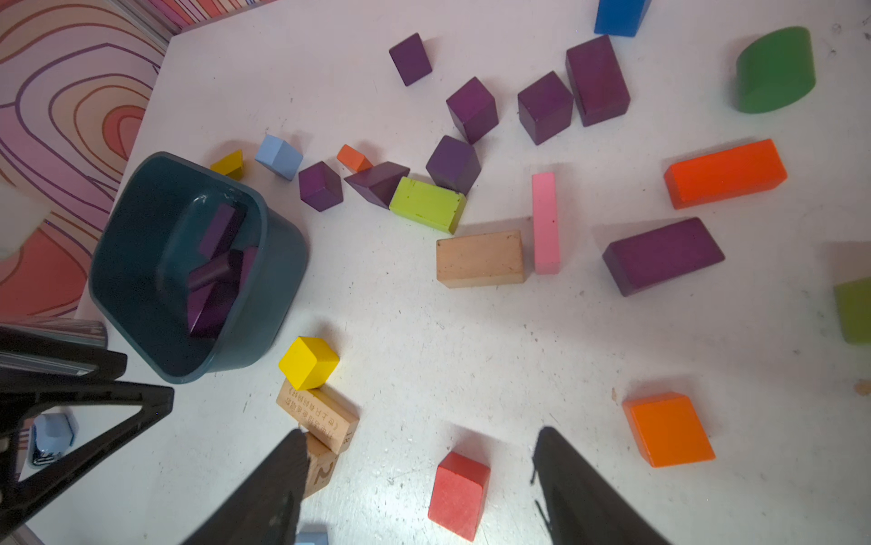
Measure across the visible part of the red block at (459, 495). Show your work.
Physical size ≈ 3.2 cm
Opposite edges: (433, 490), (484, 501)
Size in the image = sqrt((484 - 433)^2 + (501 - 490)^2) = 52 px
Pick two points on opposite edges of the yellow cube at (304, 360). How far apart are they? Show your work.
Physical size ≈ 4.0 cm
Opposite edges: (289, 349), (327, 378)
Size in the image = sqrt((327 - 289)^2 + (378 - 349)^2) = 48 px
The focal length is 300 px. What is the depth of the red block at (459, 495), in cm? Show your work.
Depth = focal length * physical size / size in the image = 300 * 3.2 / 52 = 18.5 cm
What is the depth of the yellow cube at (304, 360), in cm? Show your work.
Depth = focal length * physical size / size in the image = 300 * 4.0 / 48 = 25.0 cm
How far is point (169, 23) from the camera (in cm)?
55.8
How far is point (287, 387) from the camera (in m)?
0.270
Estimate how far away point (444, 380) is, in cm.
23.6
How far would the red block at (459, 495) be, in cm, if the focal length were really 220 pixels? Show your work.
Depth = focal length * physical size / size in the image = 220 * 3.2 / 52 = 13.5 cm
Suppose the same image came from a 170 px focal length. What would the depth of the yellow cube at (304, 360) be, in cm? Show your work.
Depth = focal length * physical size / size in the image = 170 * 4.0 / 48 = 14.2 cm
